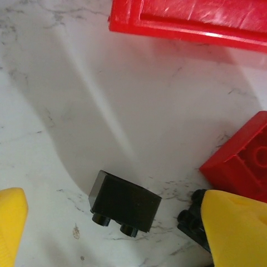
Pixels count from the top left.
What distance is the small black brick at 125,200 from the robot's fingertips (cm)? 1.5 cm
